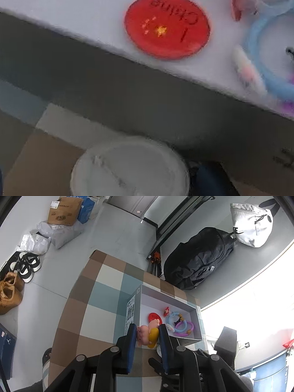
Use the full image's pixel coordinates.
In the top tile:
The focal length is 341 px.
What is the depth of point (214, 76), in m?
0.149
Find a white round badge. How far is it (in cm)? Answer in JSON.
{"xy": [130, 189], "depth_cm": 11.4}
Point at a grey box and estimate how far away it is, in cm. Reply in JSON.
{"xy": [202, 101], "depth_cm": 8.7}
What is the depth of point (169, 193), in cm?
11.0
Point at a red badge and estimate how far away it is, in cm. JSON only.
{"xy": [168, 24], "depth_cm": 15.9}
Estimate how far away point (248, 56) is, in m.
0.138
